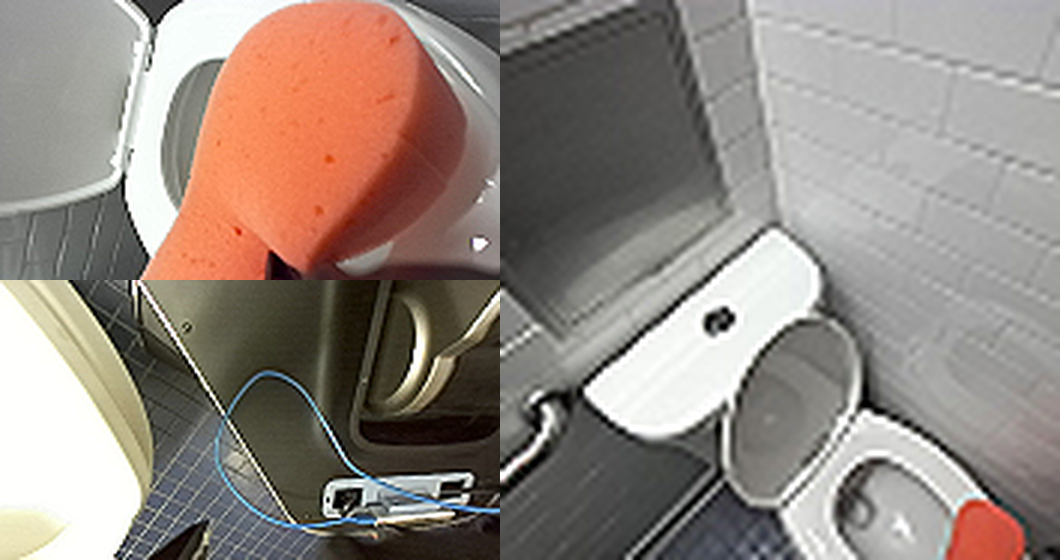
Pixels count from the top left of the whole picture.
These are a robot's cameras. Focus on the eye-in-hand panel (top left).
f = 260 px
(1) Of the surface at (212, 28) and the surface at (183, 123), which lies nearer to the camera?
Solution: The surface at (212, 28)
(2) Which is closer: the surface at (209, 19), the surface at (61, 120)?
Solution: The surface at (209, 19)
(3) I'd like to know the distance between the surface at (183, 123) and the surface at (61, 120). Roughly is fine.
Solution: 18 cm
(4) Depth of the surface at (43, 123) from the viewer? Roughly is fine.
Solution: 37 cm
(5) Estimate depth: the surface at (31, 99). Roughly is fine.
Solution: 36 cm
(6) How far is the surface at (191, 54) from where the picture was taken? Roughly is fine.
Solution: 34 cm
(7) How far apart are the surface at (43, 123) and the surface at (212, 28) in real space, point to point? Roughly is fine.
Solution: 28 cm
